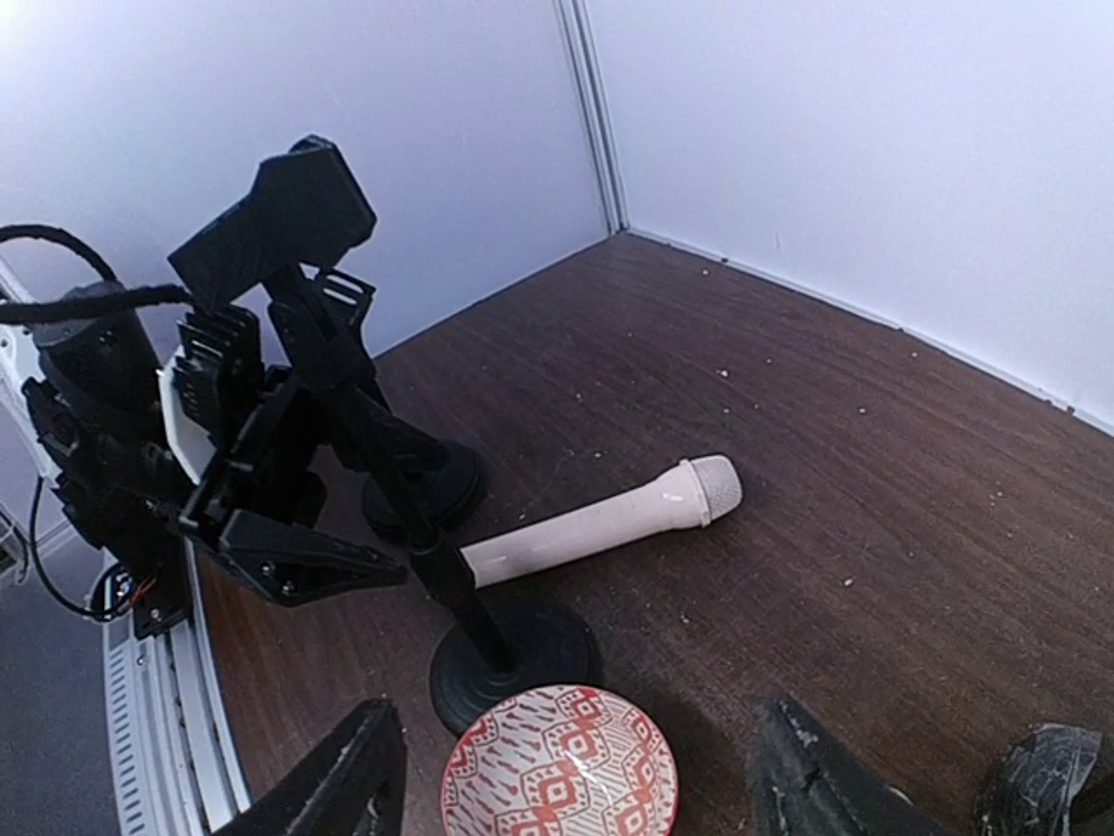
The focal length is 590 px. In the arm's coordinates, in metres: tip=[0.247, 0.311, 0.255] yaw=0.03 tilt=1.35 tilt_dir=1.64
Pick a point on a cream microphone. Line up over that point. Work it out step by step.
Cream microphone: at (698, 492)
Going straight down, the gripper lands: below the picture
Offset right in the picture ≈ 0.050 m
Offset up in the picture ≈ 0.240 m
Picture right, in the arm's axes = (cos(yaw), sin(yaw)) = (cos(0.03), sin(0.03)) = (1.000, 0.030)
Picture up, in the arm's axes = (-sin(yaw), cos(yaw)) = (-0.030, 1.000)
Move = offset right × picture right + offset up × picture up = 0.050 × (1.000, 0.030) + 0.240 × (-0.030, 1.000) = (0.043, 0.241) m
Target = tip + move = (0.247, 0.311) + (0.043, 0.241) = (0.290, 0.552) m
Length of the move = √(0.043² + 0.241²) = 0.245 m
Already lined up (within 0.02 m)? 0.245 ≥ 0.02, so no
